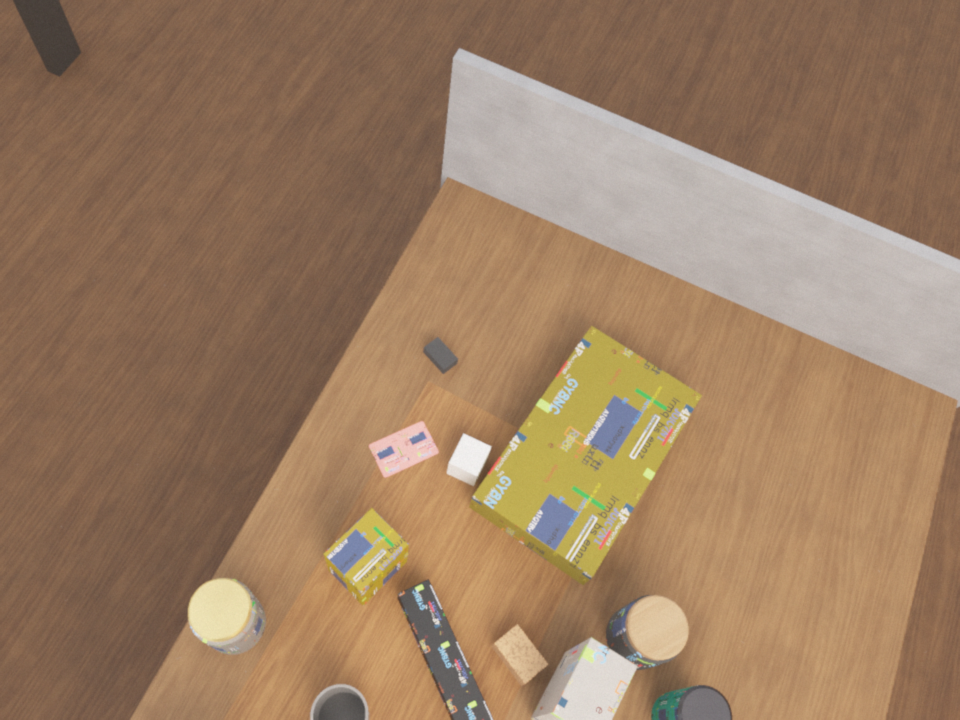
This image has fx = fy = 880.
delta depth the block at pixel x=440, y=355 vs the box at pixel x=519, y=655? Answer in m. Number only.
0.18
camera to the card at pixel x=403, y=449 distance pls
Answer in m. Number only.
1.26
What's the distance from my viewpoint to the point at x=248, y=475? Answer in m. Number only.
1.91
For this image, is the camera closer to the point at x=126, y=259 or not, when compared with the point at x=376, y=522?
nope
i need the depth for the point at x=636, y=516
Answer in m. Number only.
1.25
